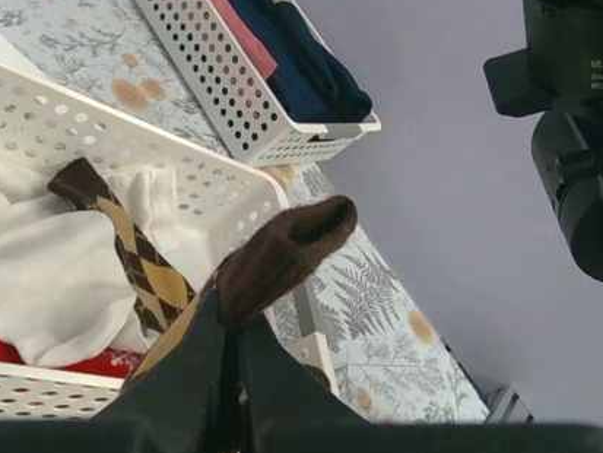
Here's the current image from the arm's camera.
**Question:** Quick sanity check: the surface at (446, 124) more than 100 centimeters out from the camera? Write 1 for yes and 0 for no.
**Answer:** 0

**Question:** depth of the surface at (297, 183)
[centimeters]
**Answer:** Somewhere near 73.4 centimeters.

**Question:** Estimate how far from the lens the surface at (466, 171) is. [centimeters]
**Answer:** 79.4 centimeters, roughly.

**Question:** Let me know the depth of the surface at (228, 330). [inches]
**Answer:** I'd say 4.6 inches.

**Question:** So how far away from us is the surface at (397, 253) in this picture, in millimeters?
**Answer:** I'd estimate 856 millimeters.

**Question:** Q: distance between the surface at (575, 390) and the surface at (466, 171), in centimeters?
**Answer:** Around 29.5 centimeters.

